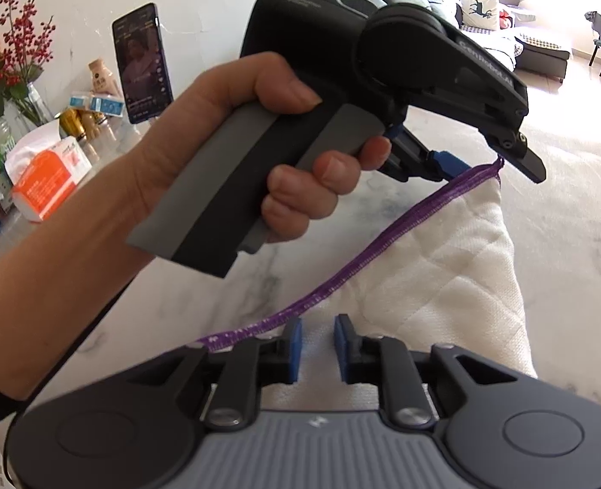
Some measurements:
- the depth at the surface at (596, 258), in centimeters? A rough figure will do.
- Approximately 15 cm
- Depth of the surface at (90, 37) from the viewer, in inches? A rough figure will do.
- Approximately 22 in
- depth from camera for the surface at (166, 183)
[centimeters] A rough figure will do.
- Approximately 14 cm
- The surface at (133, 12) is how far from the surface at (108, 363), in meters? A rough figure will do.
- Approximately 0.42 m
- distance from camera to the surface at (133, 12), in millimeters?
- Approximately 306 mm
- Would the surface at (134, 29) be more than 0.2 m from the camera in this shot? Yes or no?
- Yes
